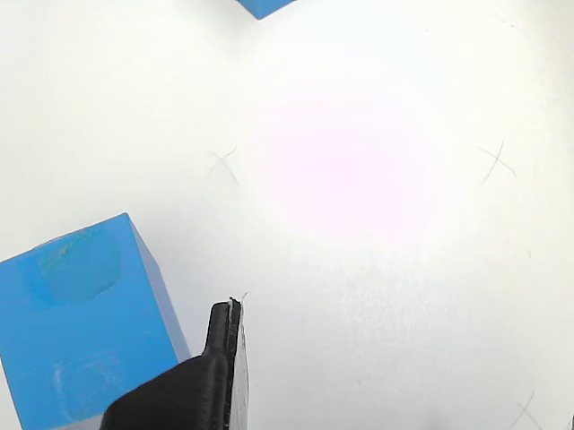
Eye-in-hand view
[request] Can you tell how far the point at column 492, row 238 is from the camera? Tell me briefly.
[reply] Maybe 22.2cm.
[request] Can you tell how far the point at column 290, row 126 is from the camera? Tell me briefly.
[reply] Maybe 23.5cm.
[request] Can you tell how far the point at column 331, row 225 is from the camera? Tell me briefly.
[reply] Maybe 22.1cm.
